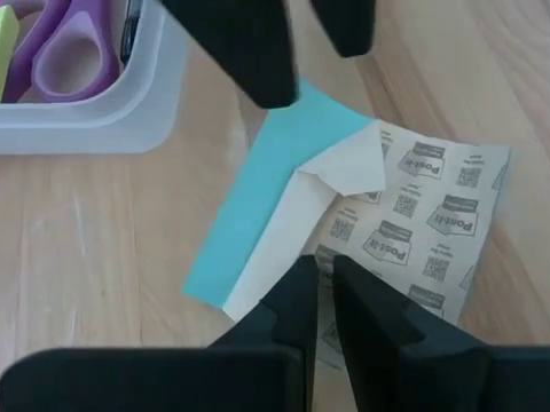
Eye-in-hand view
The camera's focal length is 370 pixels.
[request] how far is it the small colourful square pack @ 266,218 to the point at 53,316
Use centimeters. Roughly is fine.
[reply] 8 cm
[request] Compute the depth of the small colourful square pack @ 266,218 in camera coordinates. Use centimeters. Roughly is fine.
[reply] 11 cm
[request] From where this photo was taken, how far away is the point at 131,52? Use centimeters. Roughly is fine.
[reply] 14 cm
[request] Taking 19 cm as the threshold, is the printed backing sheet @ 426,218 beyond it from the camera? Answer yes or no.
[reply] No
[request] Estimate, in the real 3D scene, the distance from the printed backing sheet @ 426,218 to the point at 131,52. Use centimeters. Roughly is fine.
[reply] 12 cm
[request] Figure out whether the point at 83,366 or the point at 500,124 is nearer the camera.
[reply] The point at 83,366
